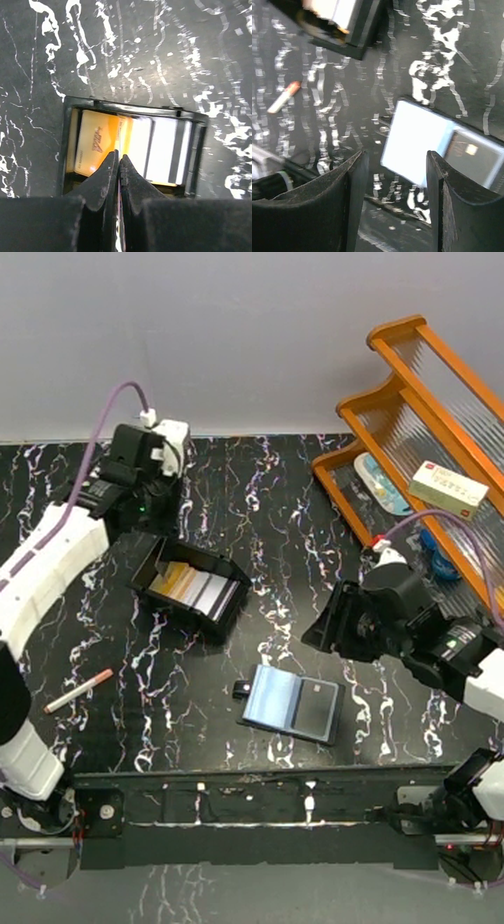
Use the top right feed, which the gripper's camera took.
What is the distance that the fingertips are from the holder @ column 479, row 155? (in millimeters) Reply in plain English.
Roughly 127 mm.

